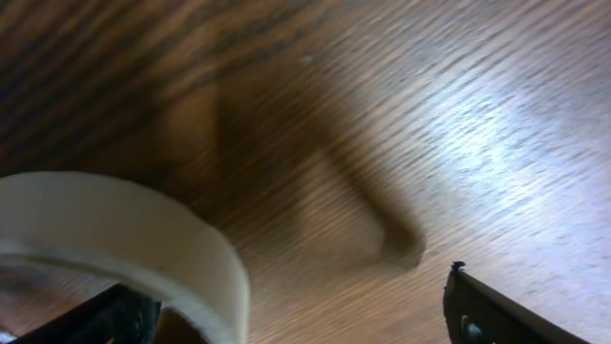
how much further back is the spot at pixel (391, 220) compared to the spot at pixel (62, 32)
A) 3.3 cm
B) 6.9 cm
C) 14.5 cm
A
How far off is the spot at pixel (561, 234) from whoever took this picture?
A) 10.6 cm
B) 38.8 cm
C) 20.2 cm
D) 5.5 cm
A
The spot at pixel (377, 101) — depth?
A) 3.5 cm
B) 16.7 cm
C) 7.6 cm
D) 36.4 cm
C
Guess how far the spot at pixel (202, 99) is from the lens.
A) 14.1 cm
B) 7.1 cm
B
